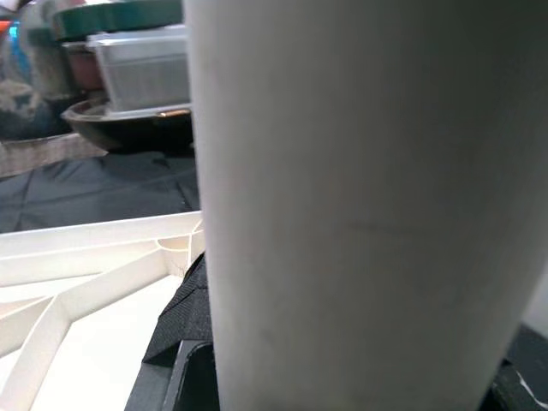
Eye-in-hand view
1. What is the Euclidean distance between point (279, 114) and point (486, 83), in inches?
1.0 inches.
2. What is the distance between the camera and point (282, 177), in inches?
1.9 inches.
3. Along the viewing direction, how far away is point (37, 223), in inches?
13.0 inches.
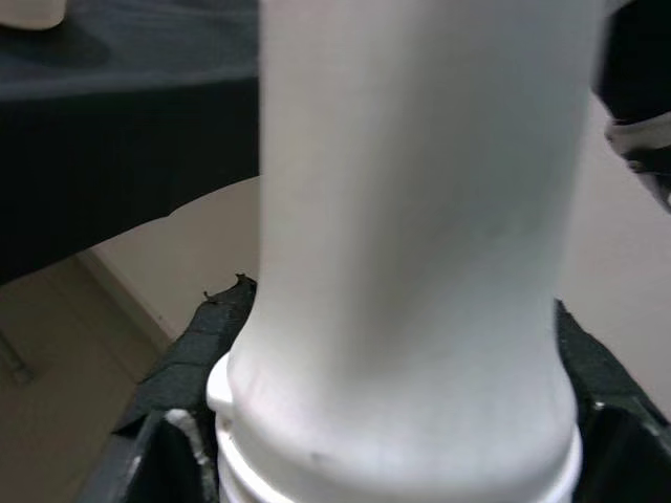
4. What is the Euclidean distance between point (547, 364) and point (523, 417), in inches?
0.4 inches.
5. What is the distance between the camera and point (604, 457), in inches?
2.4 inches.
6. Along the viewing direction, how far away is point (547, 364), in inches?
2.4 inches.
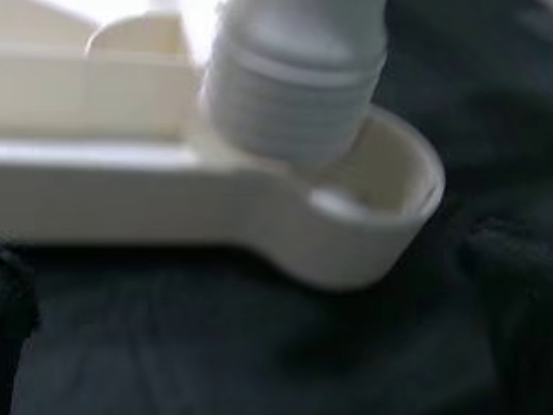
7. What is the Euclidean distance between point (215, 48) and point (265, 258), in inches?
2.7 inches.
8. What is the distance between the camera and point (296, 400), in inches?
7.6 inches.
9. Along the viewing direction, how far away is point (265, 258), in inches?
8.8 inches.
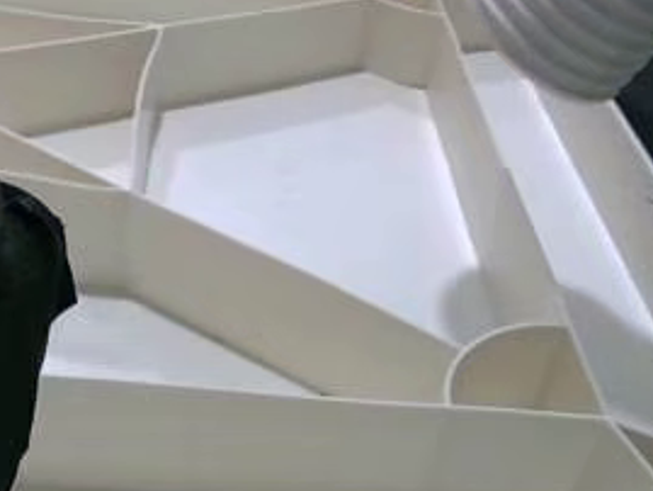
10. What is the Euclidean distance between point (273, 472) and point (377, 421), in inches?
0.9 inches.
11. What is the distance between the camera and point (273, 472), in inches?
7.9 inches.
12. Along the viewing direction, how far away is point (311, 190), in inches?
12.3 inches.
